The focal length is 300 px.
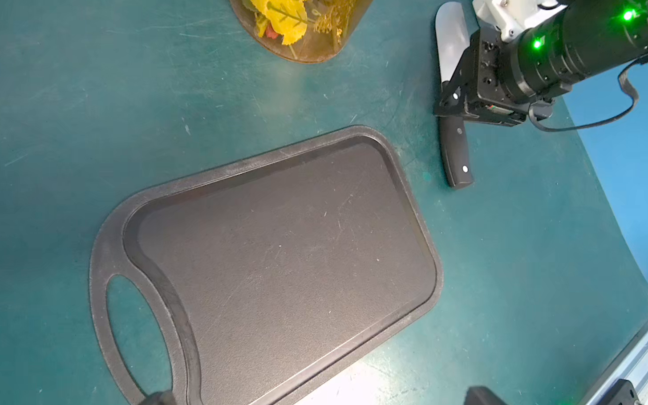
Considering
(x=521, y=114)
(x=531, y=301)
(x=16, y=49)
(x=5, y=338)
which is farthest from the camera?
(x=531, y=301)

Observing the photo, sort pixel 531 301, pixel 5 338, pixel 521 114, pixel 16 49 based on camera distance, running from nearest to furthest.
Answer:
pixel 5 338, pixel 16 49, pixel 521 114, pixel 531 301

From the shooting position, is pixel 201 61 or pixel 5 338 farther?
pixel 201 61

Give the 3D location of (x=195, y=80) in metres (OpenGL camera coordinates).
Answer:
(-0.118, 0.104, -0.278)

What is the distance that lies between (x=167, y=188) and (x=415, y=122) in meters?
0.275

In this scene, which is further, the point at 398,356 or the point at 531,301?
the point at 531,301

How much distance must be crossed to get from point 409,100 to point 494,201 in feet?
0.535

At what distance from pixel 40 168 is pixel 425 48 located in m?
0.413

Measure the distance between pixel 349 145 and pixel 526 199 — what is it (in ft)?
0.870

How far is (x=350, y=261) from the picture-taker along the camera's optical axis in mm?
297

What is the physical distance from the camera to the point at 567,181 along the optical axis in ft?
1.460

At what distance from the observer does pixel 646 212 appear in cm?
44.3

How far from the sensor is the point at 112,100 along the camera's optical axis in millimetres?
250

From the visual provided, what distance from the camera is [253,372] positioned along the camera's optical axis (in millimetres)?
246

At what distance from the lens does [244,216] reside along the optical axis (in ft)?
0.880

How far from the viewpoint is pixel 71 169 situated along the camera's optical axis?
230 mm

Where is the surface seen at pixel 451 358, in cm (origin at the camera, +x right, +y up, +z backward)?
(13.8, -15.7, -31.7)

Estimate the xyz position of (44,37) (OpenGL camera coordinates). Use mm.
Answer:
(-223, 123, -242)

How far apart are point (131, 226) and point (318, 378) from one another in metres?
0.198

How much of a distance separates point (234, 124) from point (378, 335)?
0.774 feet

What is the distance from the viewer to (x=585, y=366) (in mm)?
387

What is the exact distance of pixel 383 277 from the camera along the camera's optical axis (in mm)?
306

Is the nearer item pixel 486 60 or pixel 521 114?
pixel 486 60
